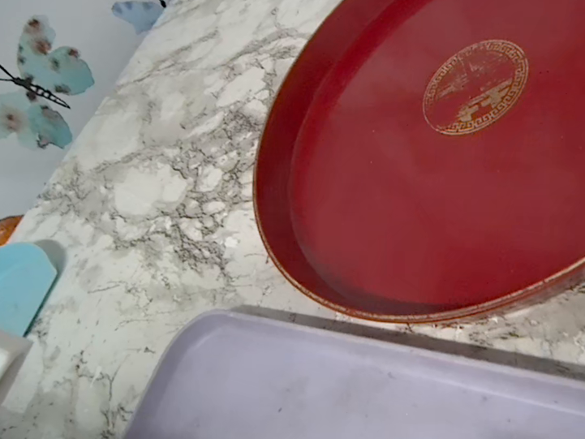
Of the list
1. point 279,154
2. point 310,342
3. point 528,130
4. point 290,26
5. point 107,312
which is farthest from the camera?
point 290,26

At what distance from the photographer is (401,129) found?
1.108 ft

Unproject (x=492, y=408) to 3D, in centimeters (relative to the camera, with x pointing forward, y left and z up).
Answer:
(21.5, -8.3, -7.3)

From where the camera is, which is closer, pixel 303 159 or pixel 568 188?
pixel 568 188

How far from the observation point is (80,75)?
2.515 feet

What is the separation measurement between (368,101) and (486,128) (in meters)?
0.105

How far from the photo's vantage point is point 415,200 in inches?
11.80

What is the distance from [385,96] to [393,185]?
77 millimetres

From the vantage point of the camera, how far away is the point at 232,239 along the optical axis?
399 millimetres

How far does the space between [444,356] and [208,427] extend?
0.147 m

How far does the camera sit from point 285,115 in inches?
15.76

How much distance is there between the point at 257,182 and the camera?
36.5 centimetres

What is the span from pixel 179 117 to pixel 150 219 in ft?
0.379

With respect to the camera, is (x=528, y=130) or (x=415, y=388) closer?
(x=415, y=388)

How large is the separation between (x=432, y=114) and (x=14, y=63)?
22.48 inches

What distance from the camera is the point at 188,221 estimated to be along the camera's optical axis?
447mm

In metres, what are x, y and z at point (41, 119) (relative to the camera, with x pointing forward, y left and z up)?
(0.741, 0.288, 0.115)

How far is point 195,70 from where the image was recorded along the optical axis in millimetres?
593

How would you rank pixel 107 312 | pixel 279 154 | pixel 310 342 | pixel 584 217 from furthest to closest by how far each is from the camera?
pixel 107 312
pixel 279 154
pixel 310 342
pixel 584 217

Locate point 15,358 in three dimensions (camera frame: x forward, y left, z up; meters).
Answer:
(0.211, 0.088, -0.042)

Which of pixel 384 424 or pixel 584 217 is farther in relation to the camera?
pixel 384 424

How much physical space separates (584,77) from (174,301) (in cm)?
29.7

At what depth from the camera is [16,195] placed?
73.0 centimetres
